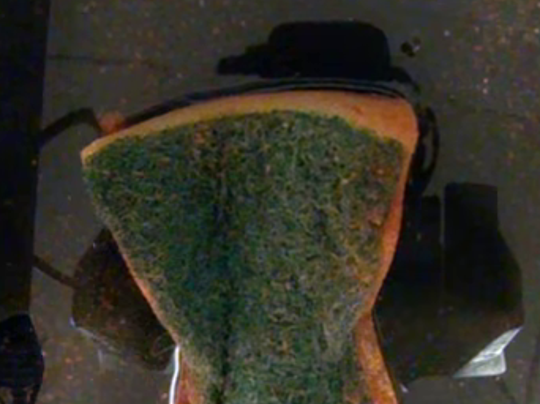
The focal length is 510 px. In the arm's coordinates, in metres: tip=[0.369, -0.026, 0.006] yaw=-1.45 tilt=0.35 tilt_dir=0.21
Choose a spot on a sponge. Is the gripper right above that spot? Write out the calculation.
Sponge: at (248, 185)
Going straight down, the gripper lands at: (292, 342)
Offset right in the picture ≈ -0.007 m
Offset up in the picture ≈ 0.030 m
Picture right, in the arm's axes = (cos(yaw), sin(yaw)) = (cos(-1.45), sin(-1.45)) = (0.121, -0.993)
Picture up, in the arm's axes = (-sin(yaw), cos(yaw)) = (0.993, 0.121)
Move = offset right × picture right + offset up × picture up = -0.007 × (0.121, -0.993) + 0.030 × (0.993, 0.121) = (0.029, 0.011) m
Goal = tip + move = (0.369, -0.026) + (0.029, 0.011) = (0.398, -0.015) m
Distance to move = √(0.029² + 0.011²) = 0.031 m
Lined up (within 0.02 m)? 0.031 ≥ 0.02, so no
